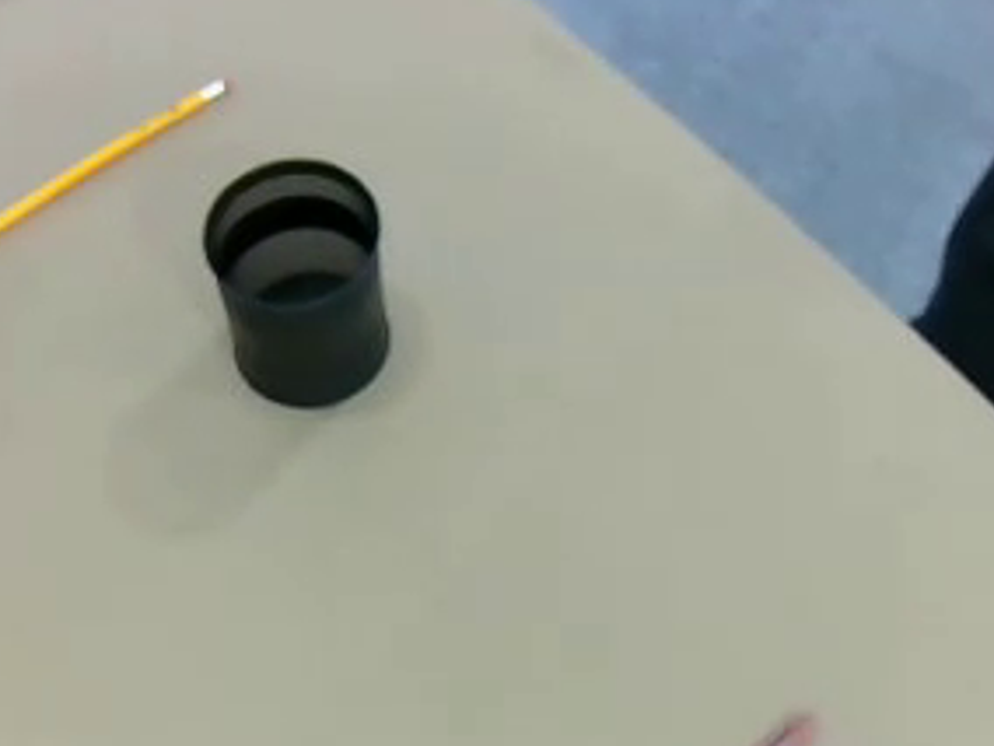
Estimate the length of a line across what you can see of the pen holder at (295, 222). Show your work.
Physical size ≈ 12.1 cm
Edge pixels: (286, 161), (304, 406)
Apparent size = sqrt((304 - 286)^2 + (406 - 161)^2) = 246 px
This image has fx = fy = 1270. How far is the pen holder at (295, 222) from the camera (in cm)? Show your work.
Distance from the camera = focal length * physical size / apparent size = 1270 * 12.1 / 246 = 62.5 cm
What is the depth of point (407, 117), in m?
0.710
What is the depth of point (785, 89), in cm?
190.1
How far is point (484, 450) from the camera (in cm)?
63.2
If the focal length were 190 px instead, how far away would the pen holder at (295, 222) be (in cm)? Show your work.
Distance from the camera = focal length * physical size / apparent size = 190 * 12.1 / 246 = 9.3 cm
